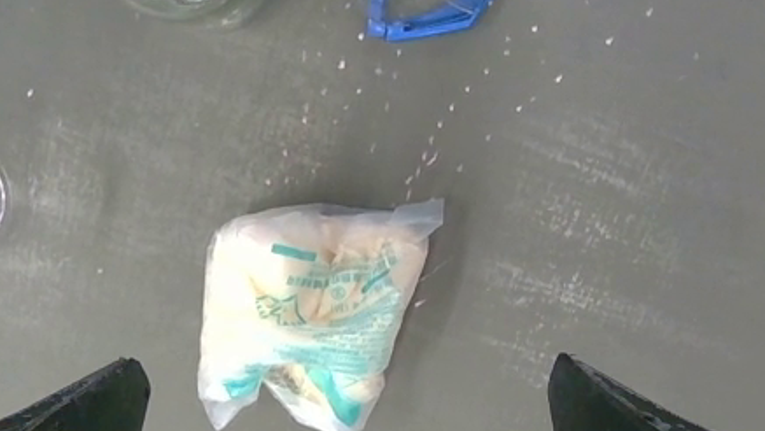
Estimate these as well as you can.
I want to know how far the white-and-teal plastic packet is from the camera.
0.246 metres.
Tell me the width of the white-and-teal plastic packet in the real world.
0.068 metres.
